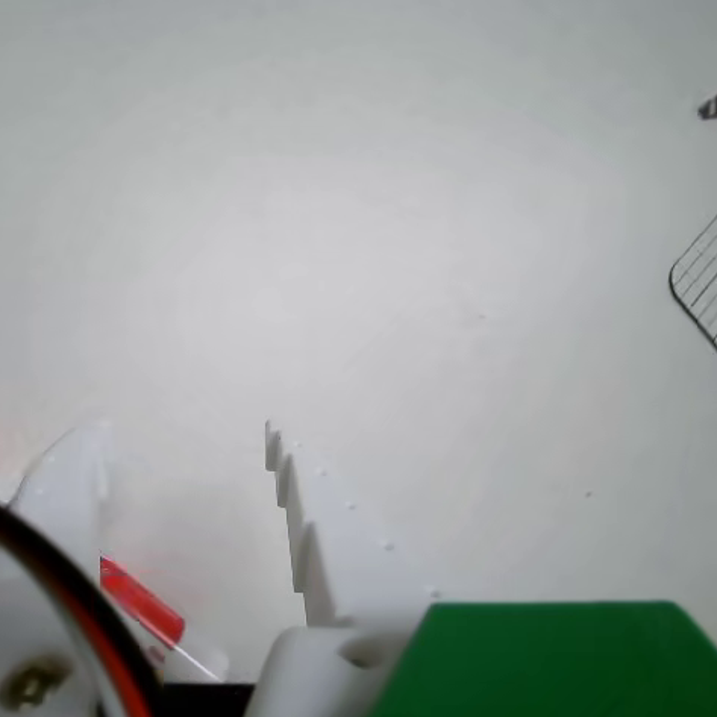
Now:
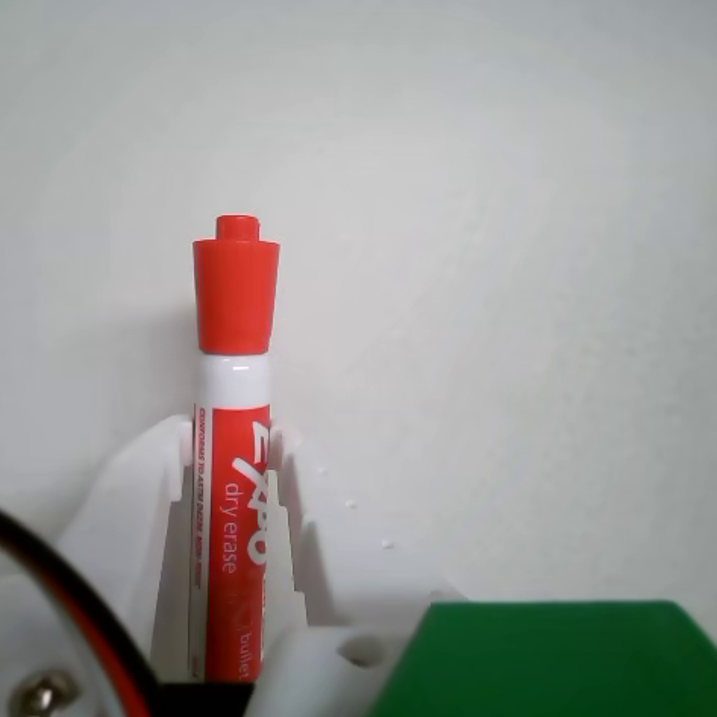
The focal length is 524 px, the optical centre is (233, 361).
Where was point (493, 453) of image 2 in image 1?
[233, 611]
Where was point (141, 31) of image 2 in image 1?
out of view
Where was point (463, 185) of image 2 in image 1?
[205, 378]
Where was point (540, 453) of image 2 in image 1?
[272, 608]
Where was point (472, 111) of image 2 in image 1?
[212, 319]
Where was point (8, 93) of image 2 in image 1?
out of view
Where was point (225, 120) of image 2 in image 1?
[5, 325]
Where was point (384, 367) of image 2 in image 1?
[140, 536]
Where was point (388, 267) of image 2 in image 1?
[145, 447]
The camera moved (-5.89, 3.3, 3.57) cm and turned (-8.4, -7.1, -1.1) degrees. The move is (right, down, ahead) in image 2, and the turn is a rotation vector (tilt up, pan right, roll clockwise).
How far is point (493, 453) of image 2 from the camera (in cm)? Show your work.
Same point in image 1: (233, 611)
Lens distortion: small
Corrected for the turn = (233, 611) rotated by (8.4, 7.1, 1.1) degrees = (293, 524)
Parallax in x = 293 - 493 = -200 px
Pixels from centre = 293 - 233 = 60 px
Depth = (focal length · move right - pixels from centre · move ahead) / parallax = (524 · (-5.89) - 60 · 3.57) / (-200) = (-3086.36 - 214.2) / (-200) = -3300.56 / (-200) = 16.5 cm
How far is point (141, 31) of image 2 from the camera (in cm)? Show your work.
Same point in image 1: out of view, so can't triangulate
Depth ≈ 17.3 cm
